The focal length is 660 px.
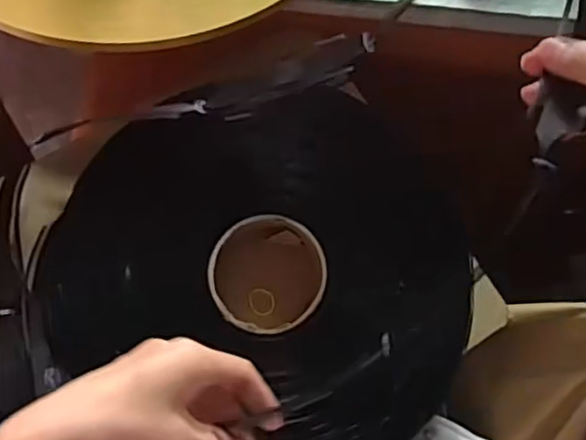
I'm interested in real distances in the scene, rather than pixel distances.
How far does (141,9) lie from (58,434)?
316mm

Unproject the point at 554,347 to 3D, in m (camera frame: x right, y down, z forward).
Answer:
(0.191, 0.094, 0.488)

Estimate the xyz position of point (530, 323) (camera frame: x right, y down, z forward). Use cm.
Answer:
(17.7, 7.8, 49.6)

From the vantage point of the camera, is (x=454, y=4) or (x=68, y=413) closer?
(x=68, y=413)

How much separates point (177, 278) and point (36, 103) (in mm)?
738

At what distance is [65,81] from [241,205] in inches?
27.82

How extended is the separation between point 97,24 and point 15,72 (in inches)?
26.67

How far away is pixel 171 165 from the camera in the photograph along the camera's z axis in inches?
17.53

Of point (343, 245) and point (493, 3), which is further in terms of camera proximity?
point (493, 3)

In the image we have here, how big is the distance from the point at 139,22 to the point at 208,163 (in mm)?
122

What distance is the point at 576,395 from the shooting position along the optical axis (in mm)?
477

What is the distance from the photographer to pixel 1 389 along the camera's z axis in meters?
0.437

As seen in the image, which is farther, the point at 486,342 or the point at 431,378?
the point at 486,342

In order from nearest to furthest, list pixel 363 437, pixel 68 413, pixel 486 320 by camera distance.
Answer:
pixel 68 413 → pixel 363 437 → pixel 486 320

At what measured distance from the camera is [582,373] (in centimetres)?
47.5

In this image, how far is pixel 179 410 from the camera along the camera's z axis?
1.070ft

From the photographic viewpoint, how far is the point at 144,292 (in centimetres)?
43.8

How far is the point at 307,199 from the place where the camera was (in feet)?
1.479

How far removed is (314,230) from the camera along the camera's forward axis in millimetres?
452

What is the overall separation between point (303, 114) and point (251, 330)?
0.489ft

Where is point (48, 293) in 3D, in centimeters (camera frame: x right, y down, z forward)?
(-16.3, 4.9, 42.9)

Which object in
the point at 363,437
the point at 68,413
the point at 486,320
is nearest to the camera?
the point at 68,413

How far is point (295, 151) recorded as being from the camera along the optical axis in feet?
1.467
